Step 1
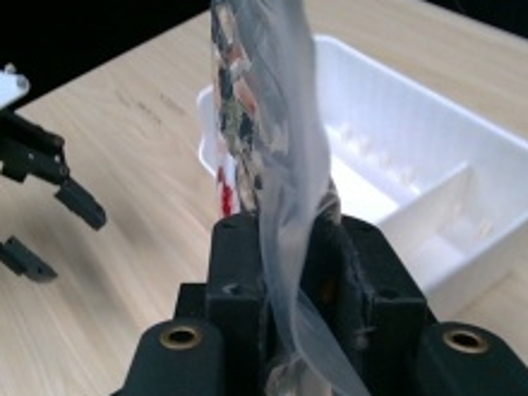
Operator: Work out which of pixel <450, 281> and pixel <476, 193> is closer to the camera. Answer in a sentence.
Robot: Pixel <450, 281> is the nearer one.
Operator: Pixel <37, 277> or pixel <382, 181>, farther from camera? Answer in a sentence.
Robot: Pixel <382, 181> is further away.
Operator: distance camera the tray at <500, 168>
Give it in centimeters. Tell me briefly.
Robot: Somewhere near 34 centimeters.
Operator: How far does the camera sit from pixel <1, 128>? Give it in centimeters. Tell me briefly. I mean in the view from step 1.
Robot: Approximately 35 centimeters.
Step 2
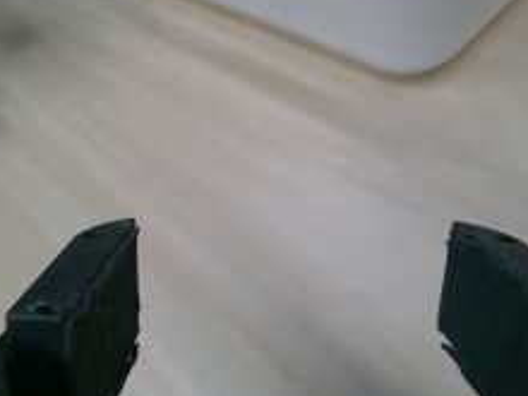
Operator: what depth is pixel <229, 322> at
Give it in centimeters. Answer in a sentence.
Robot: Pixel <229, 322> sits about 17 centimeters away.
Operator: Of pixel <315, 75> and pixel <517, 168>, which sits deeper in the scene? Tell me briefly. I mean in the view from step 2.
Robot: Probably pixel <315, 75>.
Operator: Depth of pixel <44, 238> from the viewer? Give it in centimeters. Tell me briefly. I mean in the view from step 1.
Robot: Close to 46 centimeters.
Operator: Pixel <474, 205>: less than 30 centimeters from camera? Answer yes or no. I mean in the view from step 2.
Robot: yes
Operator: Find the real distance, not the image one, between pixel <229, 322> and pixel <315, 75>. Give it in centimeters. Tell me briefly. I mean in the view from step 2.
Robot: Around 11 centimeters, point to point.
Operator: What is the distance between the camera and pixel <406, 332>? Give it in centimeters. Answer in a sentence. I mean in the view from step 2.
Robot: The camera is 15 centimeters from pixel <406, 332>.
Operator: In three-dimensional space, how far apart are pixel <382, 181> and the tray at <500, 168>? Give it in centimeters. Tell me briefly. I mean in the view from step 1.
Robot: 11 centimeters
